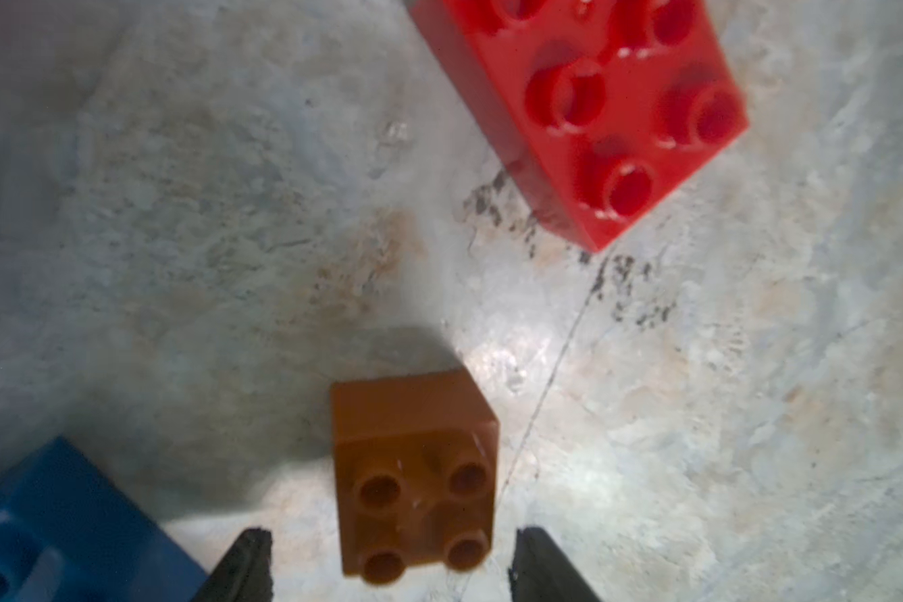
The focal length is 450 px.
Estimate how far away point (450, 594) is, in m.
0.128
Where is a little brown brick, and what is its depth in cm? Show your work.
Position in the image: (415, 475)
Endpoints: (335, 483), (497, 470)
Span in pixels = √((497 − 335)² + (483 − 470)²) = 163 px
Real span ≈ 3.0 cm
Distance = focal length × real span ÷ span in pixels = 450 × 3.0 ÷ 163 = 8.3 cm
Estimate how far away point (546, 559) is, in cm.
8.1
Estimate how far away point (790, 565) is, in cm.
14.8
